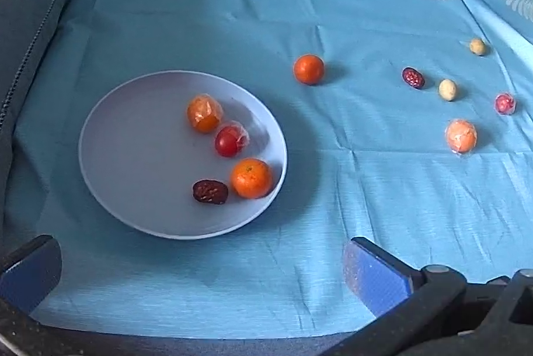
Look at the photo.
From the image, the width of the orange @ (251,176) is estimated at 0.039 m.
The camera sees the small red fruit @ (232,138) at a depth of 0.423 m.
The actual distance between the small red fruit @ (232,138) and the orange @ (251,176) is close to 0.049 m.
